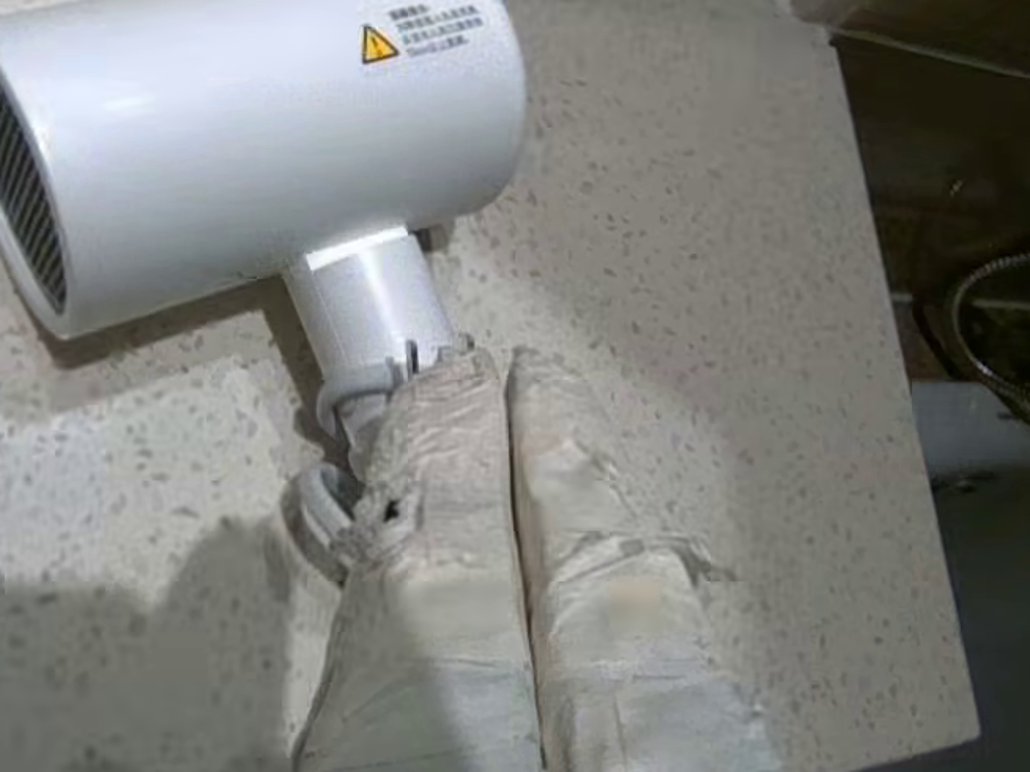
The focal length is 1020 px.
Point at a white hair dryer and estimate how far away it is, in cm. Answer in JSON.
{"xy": [233, 112], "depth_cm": 20.7}
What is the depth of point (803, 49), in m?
0.398
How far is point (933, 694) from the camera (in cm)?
35.4
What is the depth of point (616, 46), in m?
0.353
